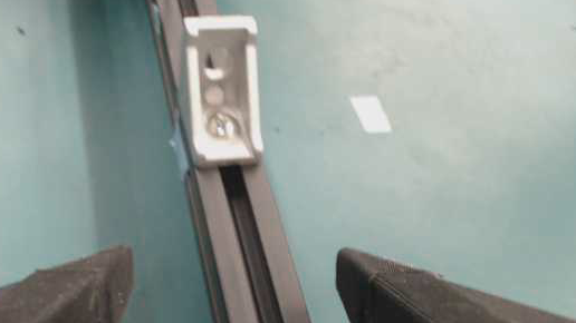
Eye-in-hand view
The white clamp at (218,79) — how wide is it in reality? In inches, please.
0.8 inches.
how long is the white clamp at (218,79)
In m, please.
0.038 meters.
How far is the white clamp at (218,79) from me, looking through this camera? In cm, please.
19.7 centimeters.
